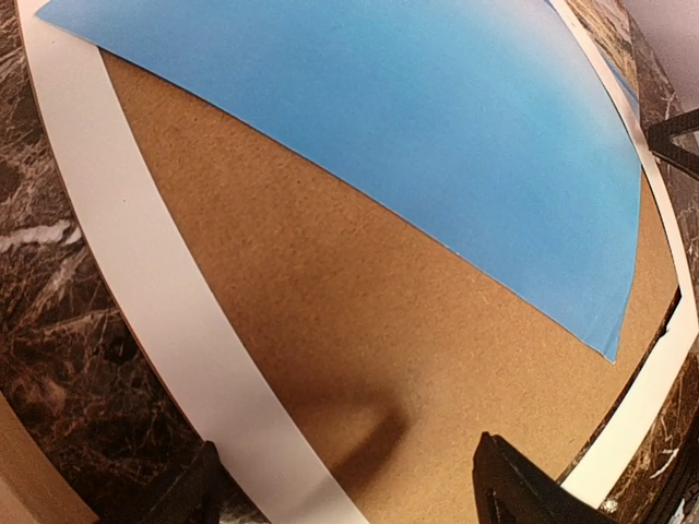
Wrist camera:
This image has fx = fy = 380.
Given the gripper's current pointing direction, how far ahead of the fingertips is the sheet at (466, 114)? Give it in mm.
88 millimetres

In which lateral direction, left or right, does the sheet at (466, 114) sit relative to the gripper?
right

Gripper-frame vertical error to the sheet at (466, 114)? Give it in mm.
up: 86 millimetres

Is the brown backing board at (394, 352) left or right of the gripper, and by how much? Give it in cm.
right: 1.5 centimetres

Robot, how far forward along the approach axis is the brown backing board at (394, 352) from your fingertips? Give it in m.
0.032 metres

